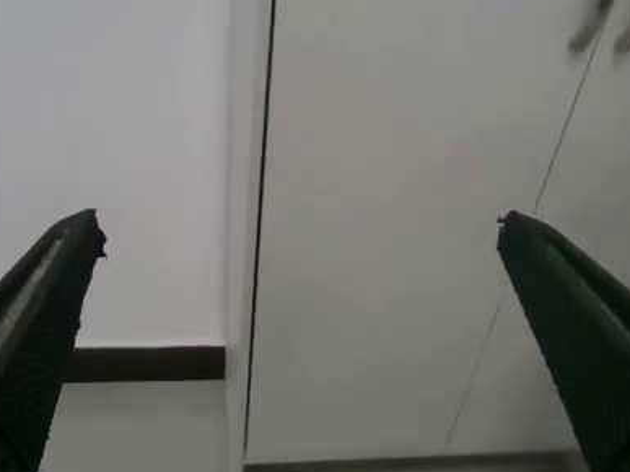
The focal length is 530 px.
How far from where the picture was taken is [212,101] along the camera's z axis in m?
0.489

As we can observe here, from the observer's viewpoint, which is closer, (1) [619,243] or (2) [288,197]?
(2) [288,197]

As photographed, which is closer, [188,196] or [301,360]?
[301,360]

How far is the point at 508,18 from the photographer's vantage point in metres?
0.300

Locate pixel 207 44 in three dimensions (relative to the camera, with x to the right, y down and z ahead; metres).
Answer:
(-0.097, -0.170, 0.465)

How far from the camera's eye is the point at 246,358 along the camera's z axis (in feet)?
1.286

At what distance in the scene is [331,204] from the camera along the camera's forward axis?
0.335 metres

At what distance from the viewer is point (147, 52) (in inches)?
18.11

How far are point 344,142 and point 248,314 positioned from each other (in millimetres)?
138

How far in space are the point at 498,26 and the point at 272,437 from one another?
35.1 cm

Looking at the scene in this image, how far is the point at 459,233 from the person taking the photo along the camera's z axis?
14.60 inches

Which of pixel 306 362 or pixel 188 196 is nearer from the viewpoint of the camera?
pixel 306 362

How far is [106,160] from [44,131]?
0.061 meters

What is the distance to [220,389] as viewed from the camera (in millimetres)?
634

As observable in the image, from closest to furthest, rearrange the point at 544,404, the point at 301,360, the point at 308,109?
the point at 308,109 < the point at 301,360 < the point at 544,404

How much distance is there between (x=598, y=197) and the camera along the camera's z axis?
0.378 metres

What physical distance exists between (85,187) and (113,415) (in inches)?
10.44

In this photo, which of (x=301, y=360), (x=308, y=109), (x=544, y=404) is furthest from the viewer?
(x=544, y=404)

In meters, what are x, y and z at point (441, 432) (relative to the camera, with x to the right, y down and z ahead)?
(0.116, 0.181, 0.498)

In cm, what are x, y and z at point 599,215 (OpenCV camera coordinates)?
(19.6, -1.4, 38.7)

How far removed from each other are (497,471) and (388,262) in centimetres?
36.7

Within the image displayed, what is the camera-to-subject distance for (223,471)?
0.553m

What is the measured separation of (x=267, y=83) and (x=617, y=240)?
28.2 cm
